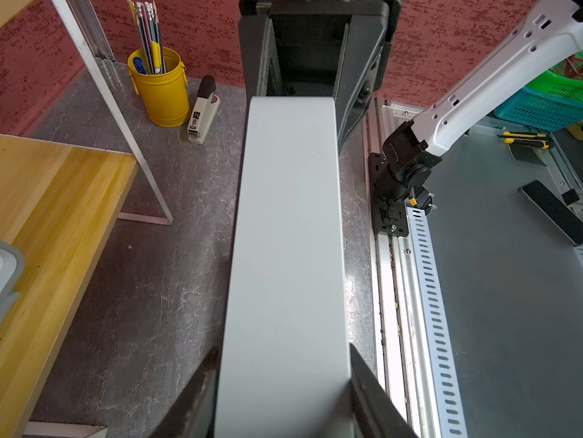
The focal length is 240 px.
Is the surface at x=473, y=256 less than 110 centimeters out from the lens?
yes
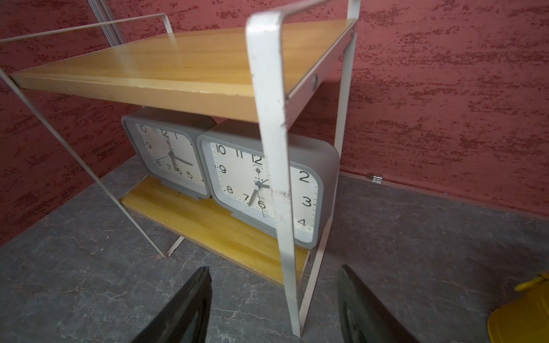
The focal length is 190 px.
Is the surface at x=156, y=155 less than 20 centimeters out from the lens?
no
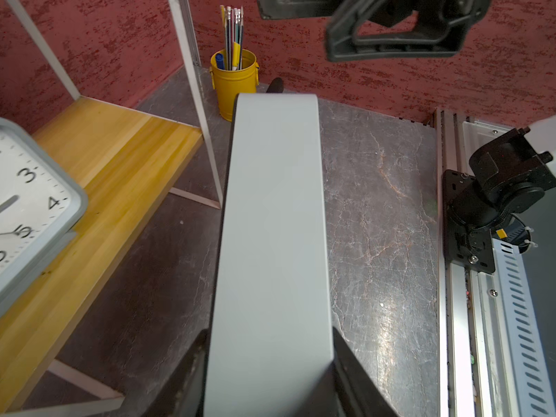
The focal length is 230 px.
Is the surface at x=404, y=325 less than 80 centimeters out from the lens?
yes
